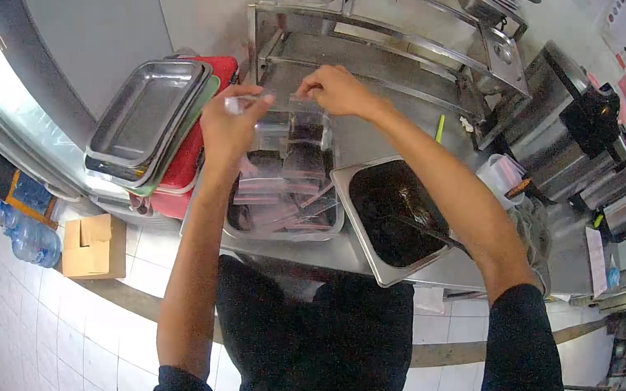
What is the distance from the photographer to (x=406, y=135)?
283mm

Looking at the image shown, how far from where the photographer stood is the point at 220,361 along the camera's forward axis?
3.166ft

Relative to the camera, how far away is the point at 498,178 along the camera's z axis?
0.456 meters

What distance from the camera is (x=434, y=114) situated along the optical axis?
24.16 inches

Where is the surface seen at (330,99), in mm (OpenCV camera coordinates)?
(24, -130, 324)

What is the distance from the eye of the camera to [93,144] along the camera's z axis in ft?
1.188

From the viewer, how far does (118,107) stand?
1.293 ft

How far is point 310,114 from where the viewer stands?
0.433m

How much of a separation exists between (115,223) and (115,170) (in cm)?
98.9

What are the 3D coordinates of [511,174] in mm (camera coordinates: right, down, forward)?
(449, -58, 441)

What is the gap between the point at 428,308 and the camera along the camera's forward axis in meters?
0.923

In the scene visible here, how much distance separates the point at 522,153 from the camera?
501 mm

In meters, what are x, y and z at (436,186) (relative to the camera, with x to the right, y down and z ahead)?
(0.146, -0.013, 0.274)
